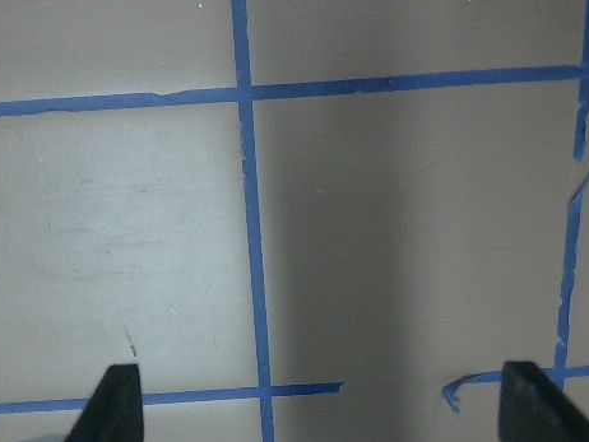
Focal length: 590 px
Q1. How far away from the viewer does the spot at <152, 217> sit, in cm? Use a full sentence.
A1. The spot at <152, 217> sits 42.5 cm from the camera.

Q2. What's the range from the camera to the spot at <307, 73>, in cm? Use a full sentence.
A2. Relative to the camera, the spot at <307, 73> sits at a depth of 41.0 cm.

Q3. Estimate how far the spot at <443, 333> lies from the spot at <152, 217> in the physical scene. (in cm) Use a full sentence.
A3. Measured point to point, the spot at <152, 217> and the spot at <443, 333> are 23.7 cm apart.

